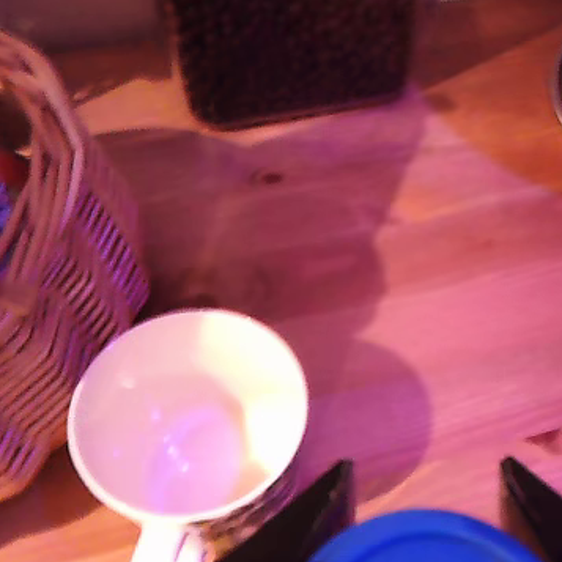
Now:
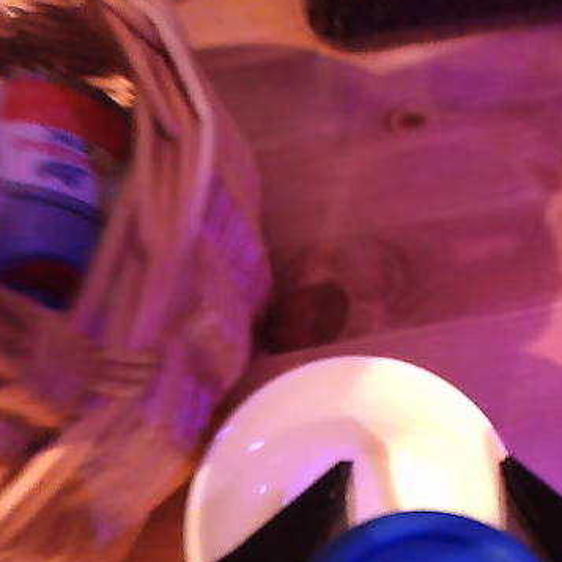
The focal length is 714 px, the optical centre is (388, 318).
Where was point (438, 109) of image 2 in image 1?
[292, 169]
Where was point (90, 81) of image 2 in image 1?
[11, 148]
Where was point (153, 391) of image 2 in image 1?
[39, 322]
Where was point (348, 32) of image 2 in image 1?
[220, 116]
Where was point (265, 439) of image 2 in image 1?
[134, 381]
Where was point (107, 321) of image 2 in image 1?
[5, 266]
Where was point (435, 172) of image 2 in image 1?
[288, 214]
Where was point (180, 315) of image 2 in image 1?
[60, 276]
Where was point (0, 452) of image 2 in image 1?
out of view
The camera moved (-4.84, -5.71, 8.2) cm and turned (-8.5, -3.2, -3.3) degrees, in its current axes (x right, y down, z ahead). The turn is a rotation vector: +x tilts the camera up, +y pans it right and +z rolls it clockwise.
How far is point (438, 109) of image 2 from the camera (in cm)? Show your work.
Same point in image 1: (292, 169)
Lens distortion: small
With the camera's turn undone = (292, 169) rotated by (8.5, 3.2, 3.3) degrees = (341, 51)
Disparity in x = 341 - 438 = -97 px
Pixels from centre = 341 - 388 = -47 px
Depth = (focal length * move right - pixels from centre * move ahead) / disparity = (714 * (-4.84) - (-47) * 8.2) / (-97) = (-3455.76 - (-385.4)) / (-97) = -3070.36 / (-97) = 31.7 cm
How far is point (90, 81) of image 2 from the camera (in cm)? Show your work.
Same point in image 1: (11, 148)
Lens distortion: small
With the camera's turn undone = (11, 148) rotated by (8.5, 3.2, 3.3) degrees = (57, 16)
Disparity in y = 16 - 81 = -65 px
Pixels from centre = 16 - 318 = -302 px
Depth = (focal length * move down - pixels from centre * move ahead) / disparity = (714 * (-5.71) - (-302) * 8.2) / (-65) = (-4076.94 - (-2476.4)) / (-65) = -1600.54 / (-65) = 24.6 cm
